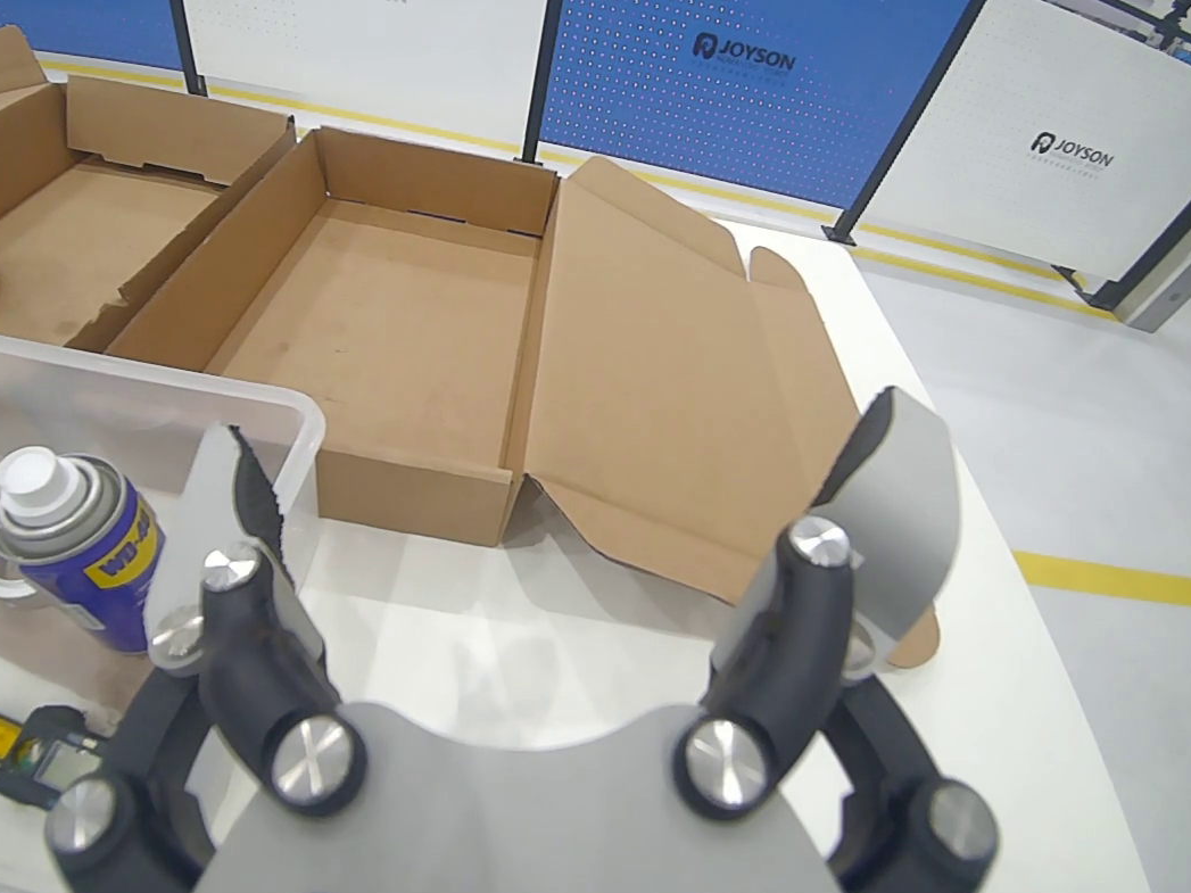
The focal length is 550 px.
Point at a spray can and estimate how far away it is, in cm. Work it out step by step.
Pixel: (83, 546)
Edges: (43, 591), (132, 486)
Size in pixels = sqrt((132 - 43)^2 + (591 - 486)^2) = 138 px
True size: about 4.5 cm
Distance from the camera = focal length * true size / size in pixels = 550 * 4.5 / 138 = 17.9 cm
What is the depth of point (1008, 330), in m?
2.09
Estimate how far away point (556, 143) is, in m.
2.35
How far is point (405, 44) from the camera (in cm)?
212.7
